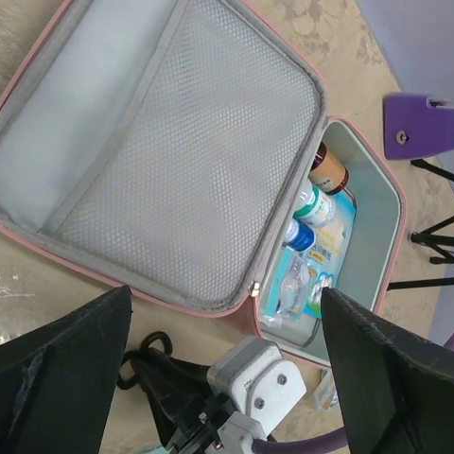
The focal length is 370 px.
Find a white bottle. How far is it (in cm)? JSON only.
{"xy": [316, 205], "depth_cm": 42.7}
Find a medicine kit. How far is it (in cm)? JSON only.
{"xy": [146, 147], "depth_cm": 27.8}
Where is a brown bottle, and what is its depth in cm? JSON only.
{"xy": [328, 175], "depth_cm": 44.4}
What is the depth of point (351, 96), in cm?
54.6
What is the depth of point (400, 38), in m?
0.590
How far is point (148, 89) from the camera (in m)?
0.278
